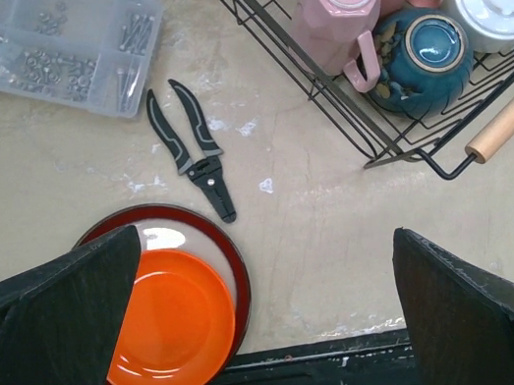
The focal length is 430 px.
If the pink mug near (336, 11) and the white cup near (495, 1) exchange spots in this image, where does the white cup sit relative to the pink mug, left or right?

Left

Viewing the camera frame correctly, on which side of the gripper is the pink mug, left or right?

Right

If you cut the photo in half but wanted to keep the part of the dark red-rimmed plate near (142, 212), which half would you throw away, right or left?

Right

